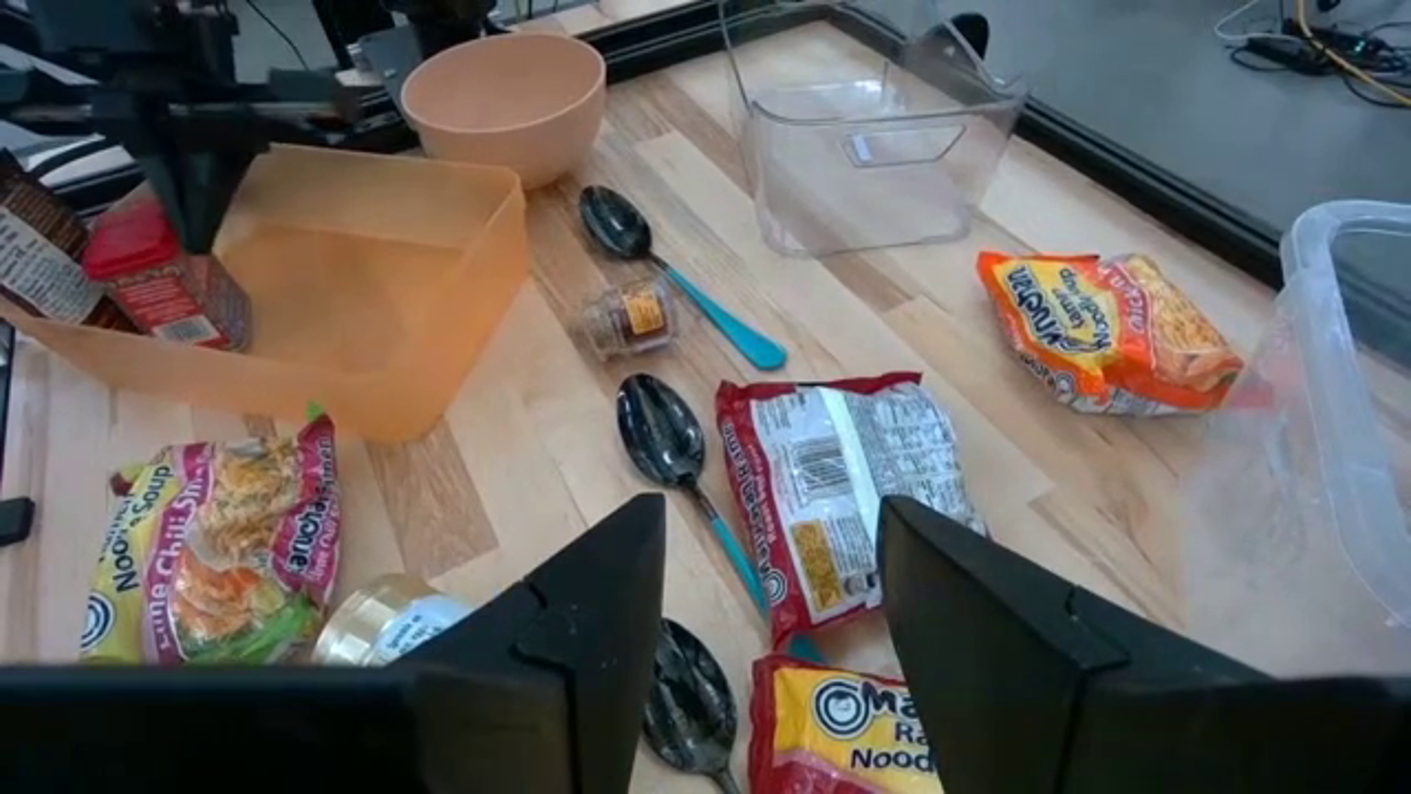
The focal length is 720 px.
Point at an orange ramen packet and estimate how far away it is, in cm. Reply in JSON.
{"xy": [1114, 338], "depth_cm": 37.1}
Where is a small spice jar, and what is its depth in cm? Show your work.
Pixel: (629, 318)
Edges: (585, 329), (673, 309)
Apparent size = sqrt((673 - 585)^2 + (329 - 309)^2) = 90 px
Physical size ≈ 5.4 cm
Distance = focal length * physical size / apparent size = 720 * 5.4 / 90 = 43.2 cm
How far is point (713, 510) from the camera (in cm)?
36.9
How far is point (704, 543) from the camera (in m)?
0.360
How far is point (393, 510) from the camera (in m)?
0.380
